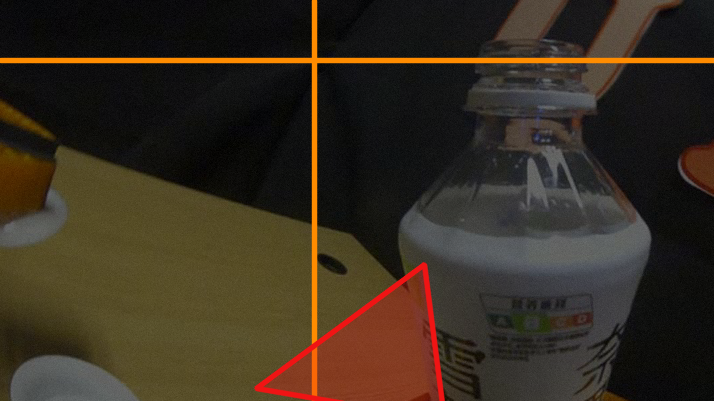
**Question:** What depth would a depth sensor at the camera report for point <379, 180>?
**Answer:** 757 mm

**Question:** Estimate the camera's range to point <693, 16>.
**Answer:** 395 mm

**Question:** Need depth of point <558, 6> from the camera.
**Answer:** 558 mm

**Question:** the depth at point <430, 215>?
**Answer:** 88 mm

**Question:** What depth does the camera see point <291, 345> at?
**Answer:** 364 mm

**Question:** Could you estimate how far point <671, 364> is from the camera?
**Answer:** 347 mm

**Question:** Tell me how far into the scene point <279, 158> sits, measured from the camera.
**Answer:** 948 mm

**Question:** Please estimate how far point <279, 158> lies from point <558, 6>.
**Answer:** 655 mm

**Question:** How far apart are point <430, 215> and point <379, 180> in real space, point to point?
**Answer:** 671 mm

